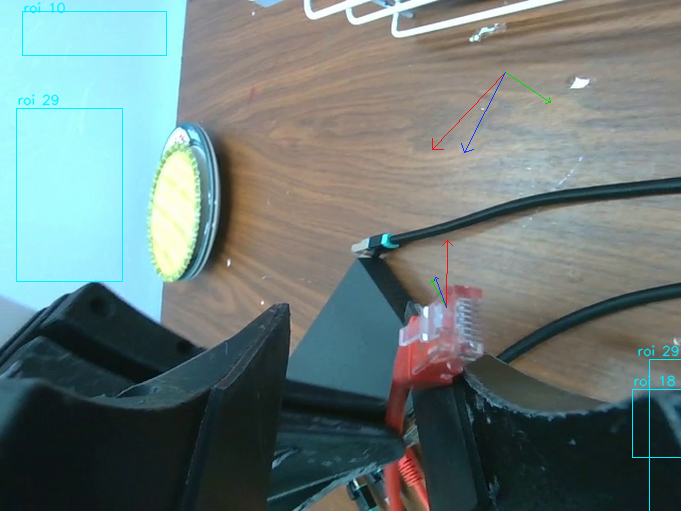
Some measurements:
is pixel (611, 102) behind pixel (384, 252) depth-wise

Nope

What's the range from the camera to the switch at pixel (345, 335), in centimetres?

~29.9 cm

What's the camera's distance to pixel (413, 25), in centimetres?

~28.4 cm

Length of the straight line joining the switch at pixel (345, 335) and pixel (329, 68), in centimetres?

~22.3 cm

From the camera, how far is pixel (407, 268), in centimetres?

~28.9 cm

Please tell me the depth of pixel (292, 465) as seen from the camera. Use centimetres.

~14.3 cm

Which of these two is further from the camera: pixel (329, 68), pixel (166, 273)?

Pixel (166, 273)

